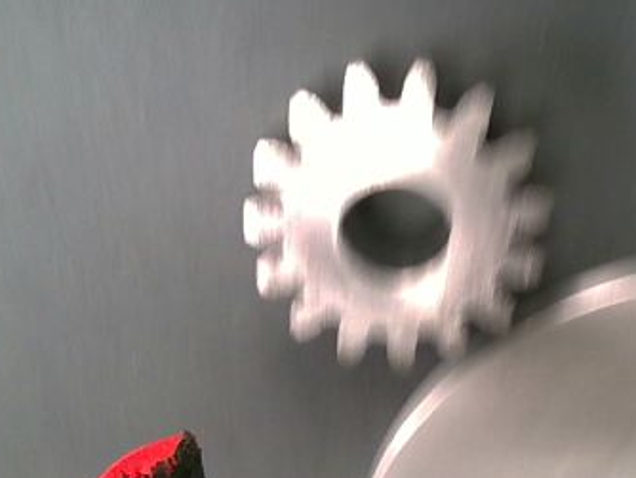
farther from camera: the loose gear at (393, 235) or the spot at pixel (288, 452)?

spot at pixel (288, 452)

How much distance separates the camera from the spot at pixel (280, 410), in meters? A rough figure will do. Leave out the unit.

0.14

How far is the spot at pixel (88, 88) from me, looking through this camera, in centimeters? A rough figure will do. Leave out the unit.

12

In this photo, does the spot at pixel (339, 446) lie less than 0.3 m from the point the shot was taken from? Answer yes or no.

yes

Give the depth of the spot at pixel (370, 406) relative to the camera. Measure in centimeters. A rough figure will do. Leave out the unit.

14

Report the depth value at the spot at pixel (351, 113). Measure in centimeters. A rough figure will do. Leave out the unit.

9

